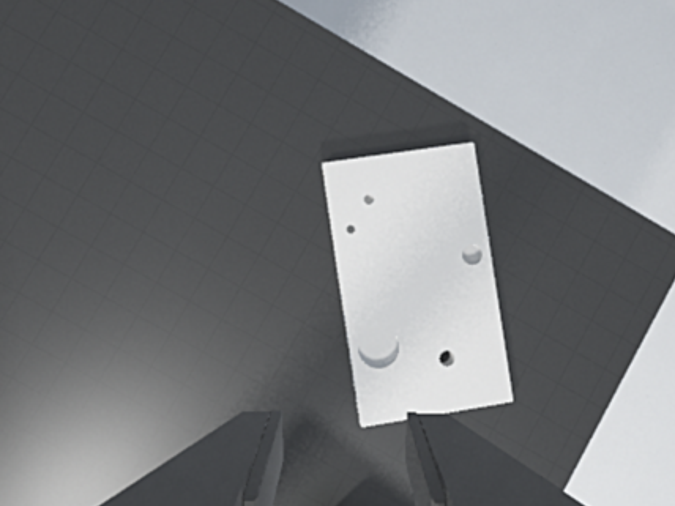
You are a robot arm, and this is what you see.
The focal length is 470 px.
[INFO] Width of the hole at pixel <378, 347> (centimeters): 3.4
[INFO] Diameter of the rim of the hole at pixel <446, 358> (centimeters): 1.4
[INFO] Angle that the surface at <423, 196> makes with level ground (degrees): 0
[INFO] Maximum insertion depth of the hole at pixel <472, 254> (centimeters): 0.6
